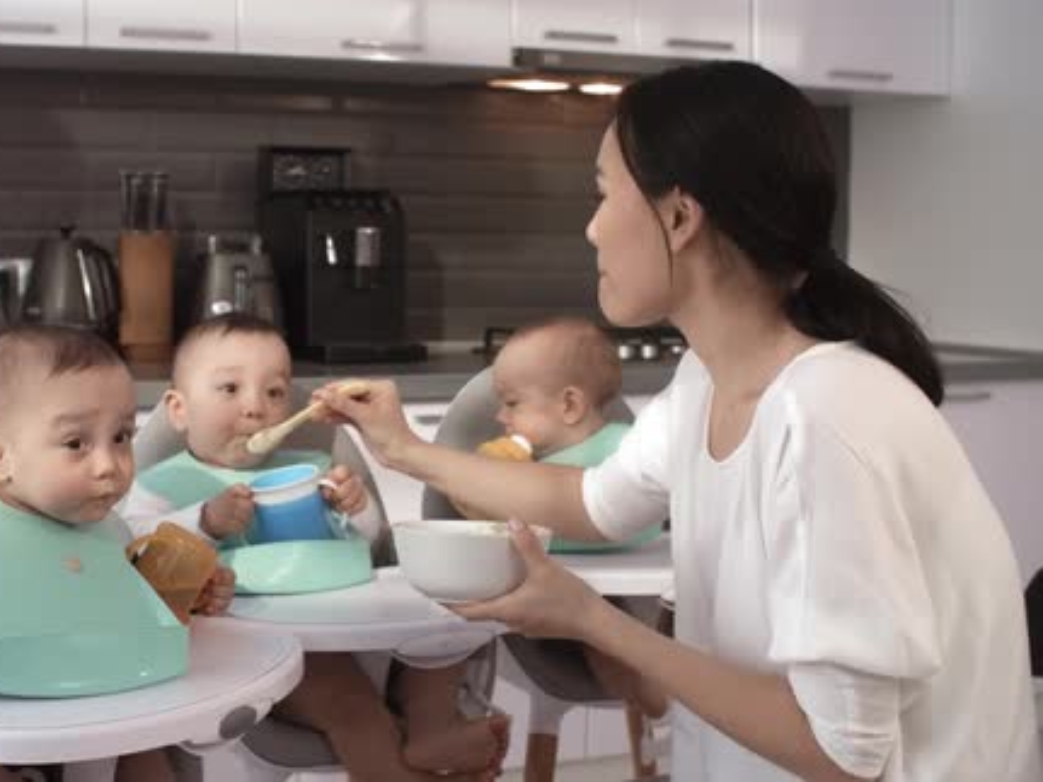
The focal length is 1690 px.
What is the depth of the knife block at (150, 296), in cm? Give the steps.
Opposite edges: (146, 230), (146, 363)
Actual span ≈ 28.7 cm
Span in pixels = 363 - 230 = 133 px
Distance from the camera = focal length * actual span / span in pixels = 1690 * 28.7 / 133 = 364.7 cm
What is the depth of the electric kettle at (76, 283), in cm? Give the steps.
Opposite edges: (71, 225), (46, 324)
Actual span ≈ 21.1 cm
Span in pixels = sqrt((71 - 46)^2 + (324 - 225)^2) = 102 px
Distance from the camera = focal length * actual span / span in pixels = 1690 * 21.1 / 102 = 349.6 cm
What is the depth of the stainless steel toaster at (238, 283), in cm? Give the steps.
Opposite edges: (238, 232), (238, 312)
Actual span ≈ 16.8 cm
Span in pixels = 312 - 232 = 80 px
Distance from the camera = focal length * actual span / span in pixels = 1690 * 16.8 / 80 = 354.9 cm
